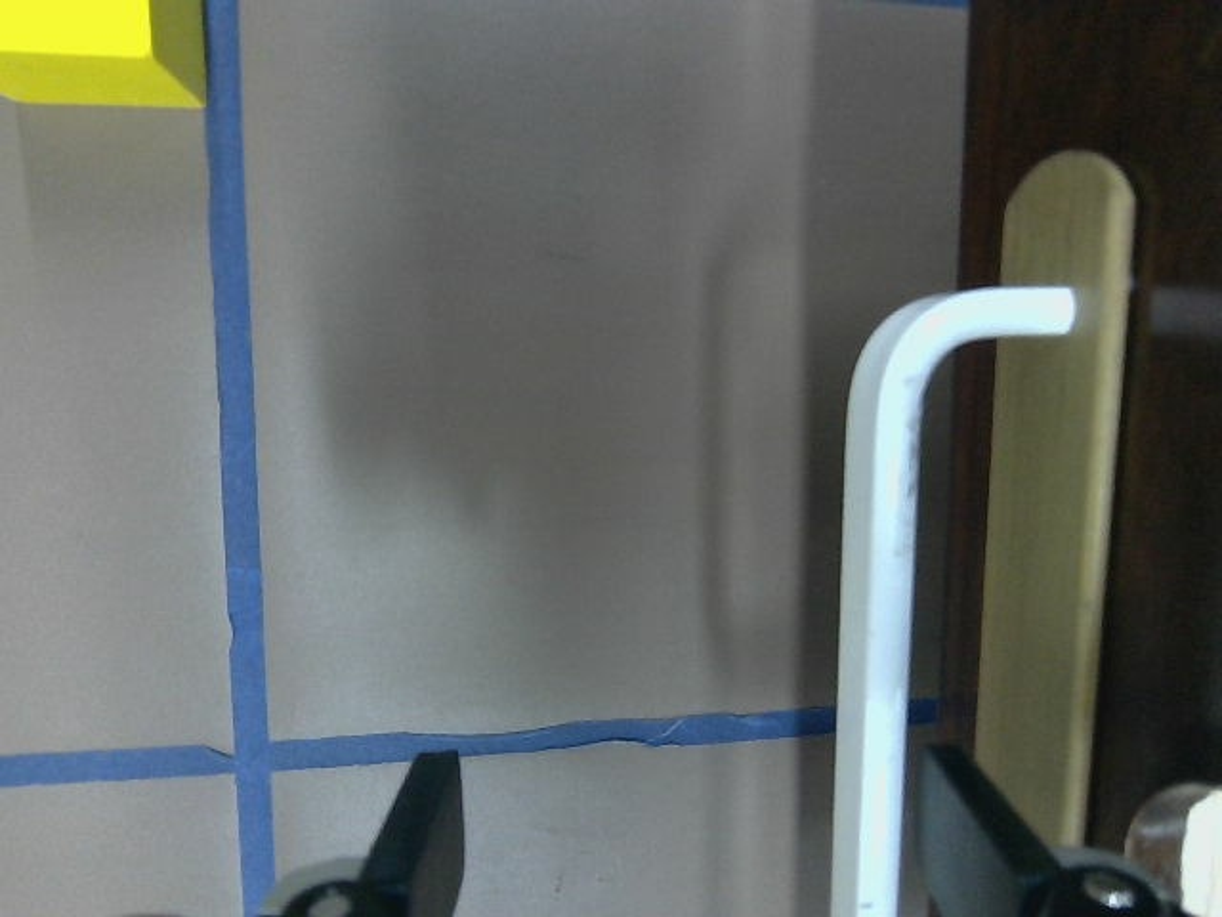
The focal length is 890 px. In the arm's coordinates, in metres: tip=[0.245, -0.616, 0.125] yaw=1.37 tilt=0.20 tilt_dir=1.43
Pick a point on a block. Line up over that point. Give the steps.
Block: pixel (69, 52)
Going straight down, the gripper lands at: (578, 599)
Error right in the image ≈ -0.120 m
Error up in the image ≈ 0.147 m
Image right, in the arm's axes = (cos(yaw), sin(yaw)) = (cos(1.37), sin(1.37)) = (0.199, 0.980)
Image up, in the arm's axes = (-sin(yaw), cos(yaw)) = (-0.980, 0.199)
Move = error right × image right + error up × image up = -0.120 × (0.199, 0.980) + 0.147 × (-0.980, 0.199) = (-0.168, -0.088) m
Goal = tip + move = (0.245, -0.616) + (-0.168, -0.088) = (0.077, -0.704) m
Length of the move = √((-0.168)² + (-0.088)²) = 0.190 m
Lined up to begin with (within 0.02 m)? 0.190 ≥ 0.02, so no
